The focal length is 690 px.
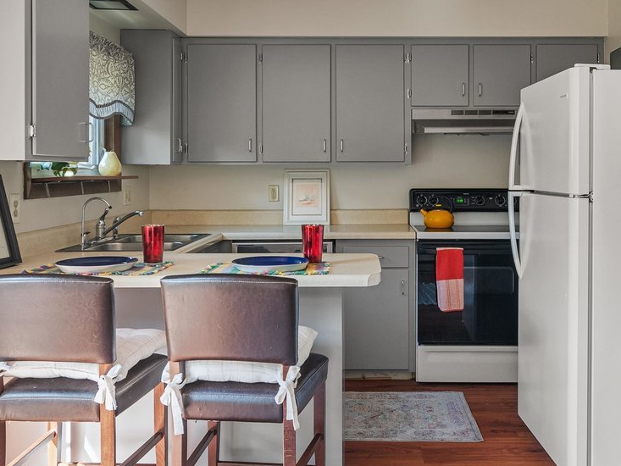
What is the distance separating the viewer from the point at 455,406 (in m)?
3.65

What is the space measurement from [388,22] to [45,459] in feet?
10.00

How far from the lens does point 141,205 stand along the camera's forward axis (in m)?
4.70

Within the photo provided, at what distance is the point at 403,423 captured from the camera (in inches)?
135

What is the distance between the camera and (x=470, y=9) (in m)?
4.21

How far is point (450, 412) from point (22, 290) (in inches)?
91.0

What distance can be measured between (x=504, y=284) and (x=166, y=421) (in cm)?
225

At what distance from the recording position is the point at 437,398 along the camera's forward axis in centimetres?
377

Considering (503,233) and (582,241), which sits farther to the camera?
(503,233)

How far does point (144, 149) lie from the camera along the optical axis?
4.22 meters

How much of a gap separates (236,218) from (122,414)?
2.39m

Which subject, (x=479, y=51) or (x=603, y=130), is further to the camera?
(x=479, y=51)

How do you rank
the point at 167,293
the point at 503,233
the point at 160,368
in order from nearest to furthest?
the point at 167,293 → the point at 160,368 → the point at 503,233

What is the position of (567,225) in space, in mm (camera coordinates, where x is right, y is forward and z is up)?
(994, 2581, 31)

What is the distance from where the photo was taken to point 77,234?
361 cm

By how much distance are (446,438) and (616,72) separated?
71.1 inches

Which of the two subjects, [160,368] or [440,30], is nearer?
[160,368]

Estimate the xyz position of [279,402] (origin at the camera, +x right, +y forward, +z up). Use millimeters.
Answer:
(-82, 2019, -474)

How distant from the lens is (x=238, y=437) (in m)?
2.58

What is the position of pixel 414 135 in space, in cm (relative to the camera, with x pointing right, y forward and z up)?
(73, 464, 67)

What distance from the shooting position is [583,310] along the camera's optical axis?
2527 mm

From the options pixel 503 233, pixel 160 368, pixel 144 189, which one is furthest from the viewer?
pixel 144 189

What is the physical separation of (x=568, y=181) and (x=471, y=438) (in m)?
1.34
